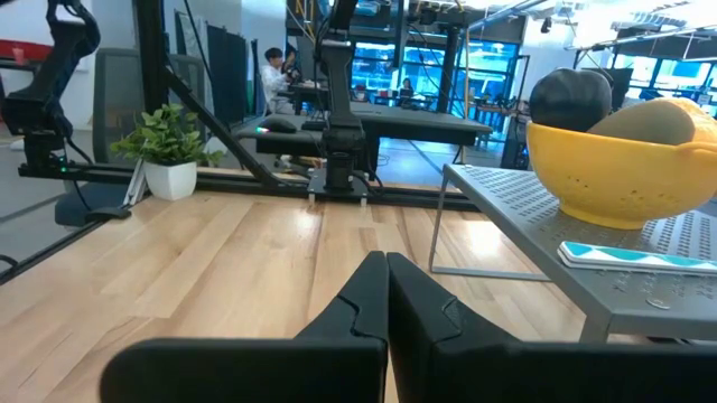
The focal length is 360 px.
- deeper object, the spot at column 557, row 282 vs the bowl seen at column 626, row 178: the bowl seen at column 626, row 178
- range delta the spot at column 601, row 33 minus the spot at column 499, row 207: 161.2 in
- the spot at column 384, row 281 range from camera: 3.3 in
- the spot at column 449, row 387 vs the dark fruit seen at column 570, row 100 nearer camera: the spot at column 449, row 387
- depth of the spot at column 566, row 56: 184.6 in
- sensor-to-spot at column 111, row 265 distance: 17.8 in
